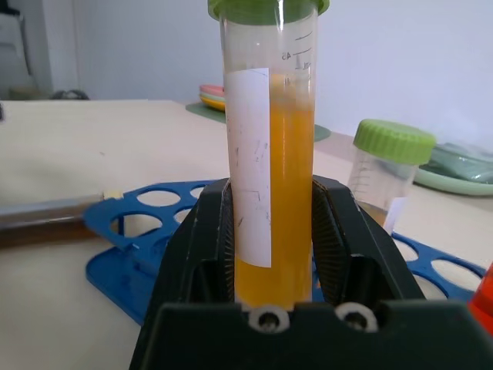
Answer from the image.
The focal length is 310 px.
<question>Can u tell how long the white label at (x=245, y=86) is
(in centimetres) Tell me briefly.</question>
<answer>Around 5.7 centimeters long.</answer>
